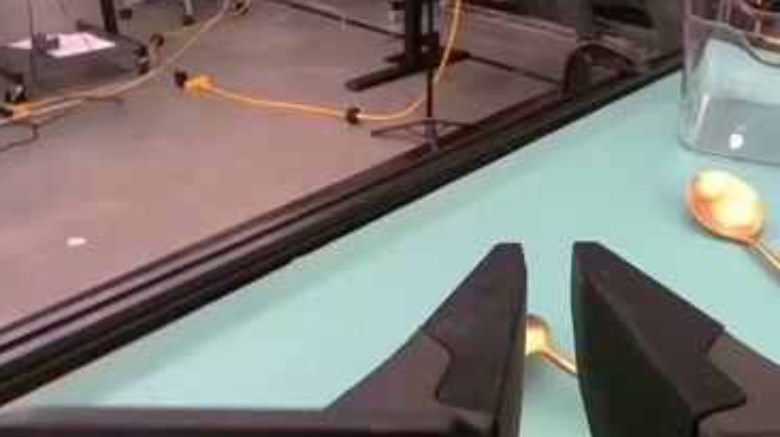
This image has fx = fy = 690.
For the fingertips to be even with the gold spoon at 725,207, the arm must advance 0.31 meters.
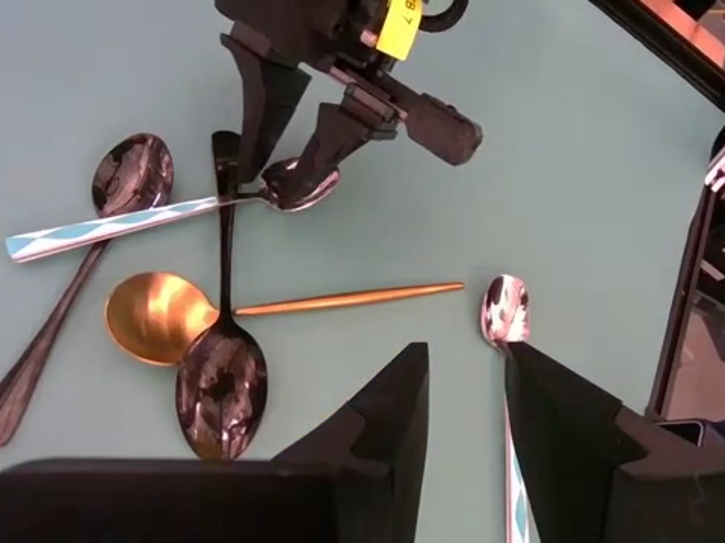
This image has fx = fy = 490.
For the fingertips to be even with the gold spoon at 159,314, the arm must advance 0.12 meters.
